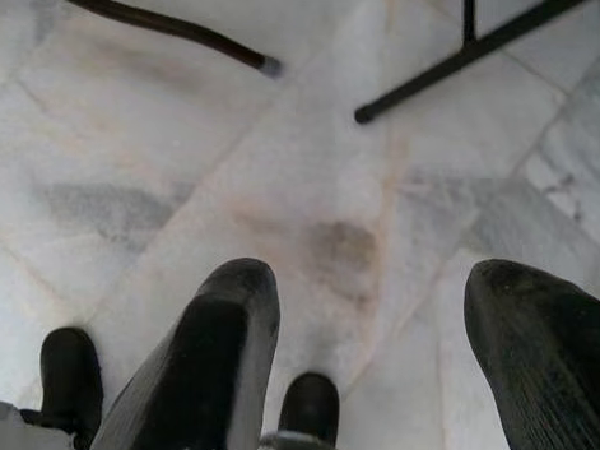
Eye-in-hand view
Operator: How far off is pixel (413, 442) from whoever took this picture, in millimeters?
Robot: 610
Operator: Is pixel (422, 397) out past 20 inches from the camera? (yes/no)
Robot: Yes.
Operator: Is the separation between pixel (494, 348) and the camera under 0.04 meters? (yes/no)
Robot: No.
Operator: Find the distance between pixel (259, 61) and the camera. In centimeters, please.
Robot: 67.8
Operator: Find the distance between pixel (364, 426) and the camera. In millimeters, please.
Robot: 616
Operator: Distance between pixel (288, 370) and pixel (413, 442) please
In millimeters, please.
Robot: 173
